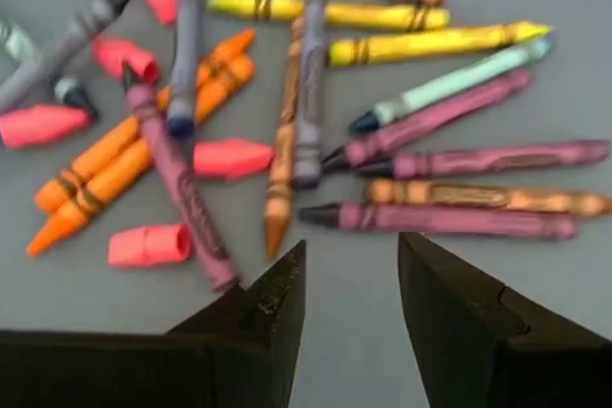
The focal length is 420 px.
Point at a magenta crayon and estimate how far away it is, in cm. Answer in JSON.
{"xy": [450, 220], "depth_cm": 13.5}
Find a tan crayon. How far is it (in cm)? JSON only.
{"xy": [387, 192], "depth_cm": 13.6}
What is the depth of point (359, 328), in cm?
12.8
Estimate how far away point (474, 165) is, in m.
0.143
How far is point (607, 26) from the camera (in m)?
0.178
